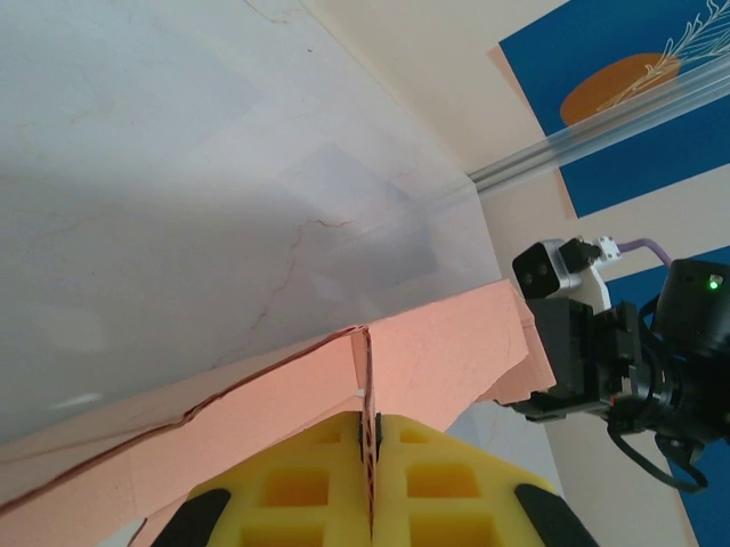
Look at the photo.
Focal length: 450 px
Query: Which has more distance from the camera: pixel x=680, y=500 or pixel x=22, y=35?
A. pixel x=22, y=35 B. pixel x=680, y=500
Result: B
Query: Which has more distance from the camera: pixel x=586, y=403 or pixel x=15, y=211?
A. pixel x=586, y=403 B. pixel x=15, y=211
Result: A
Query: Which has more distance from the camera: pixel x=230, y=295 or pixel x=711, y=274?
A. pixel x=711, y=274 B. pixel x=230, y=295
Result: A
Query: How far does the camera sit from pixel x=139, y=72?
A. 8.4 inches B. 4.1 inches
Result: A
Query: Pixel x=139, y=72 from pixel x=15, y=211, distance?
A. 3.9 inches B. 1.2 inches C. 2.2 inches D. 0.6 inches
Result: A
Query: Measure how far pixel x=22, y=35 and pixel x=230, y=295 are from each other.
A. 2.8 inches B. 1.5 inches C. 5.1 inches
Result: C
